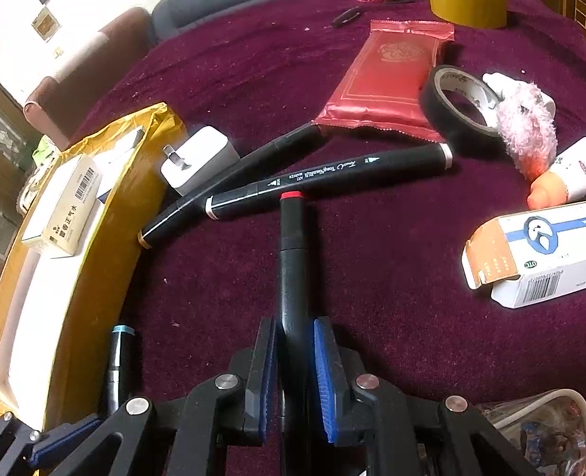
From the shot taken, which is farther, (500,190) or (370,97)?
(370,97)

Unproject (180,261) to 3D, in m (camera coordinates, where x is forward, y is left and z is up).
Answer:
(0.176, 0.072, -0.014)

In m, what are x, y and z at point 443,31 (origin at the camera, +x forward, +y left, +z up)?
(0.198, -0.142, 0.197)

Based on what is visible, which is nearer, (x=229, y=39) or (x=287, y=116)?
(x=287, y=116)

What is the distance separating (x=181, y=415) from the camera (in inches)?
2.51

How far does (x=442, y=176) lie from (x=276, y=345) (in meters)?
0.125

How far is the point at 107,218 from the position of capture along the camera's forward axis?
0.165 meters

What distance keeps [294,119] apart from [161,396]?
20.8cm

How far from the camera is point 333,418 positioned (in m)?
0.064

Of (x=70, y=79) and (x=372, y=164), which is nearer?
(x=372, y=164)

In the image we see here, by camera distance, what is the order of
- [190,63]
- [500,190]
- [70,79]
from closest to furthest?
[500,190] → [190,63] → [70,79]

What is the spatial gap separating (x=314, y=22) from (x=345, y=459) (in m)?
0.452

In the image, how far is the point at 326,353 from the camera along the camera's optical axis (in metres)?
0.090

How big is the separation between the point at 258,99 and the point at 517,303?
25.0 cm

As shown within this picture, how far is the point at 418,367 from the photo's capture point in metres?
0.105

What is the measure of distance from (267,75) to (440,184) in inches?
8.42

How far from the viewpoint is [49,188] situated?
240 millimetres

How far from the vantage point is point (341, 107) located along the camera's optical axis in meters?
0.177

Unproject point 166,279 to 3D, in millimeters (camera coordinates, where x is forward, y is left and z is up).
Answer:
(173, 81, -26)

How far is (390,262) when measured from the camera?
0.133 metres

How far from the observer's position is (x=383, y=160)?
0.149m

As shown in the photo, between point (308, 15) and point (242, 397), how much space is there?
1.533ft

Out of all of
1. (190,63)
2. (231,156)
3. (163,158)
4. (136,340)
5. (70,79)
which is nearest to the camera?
(136,340)
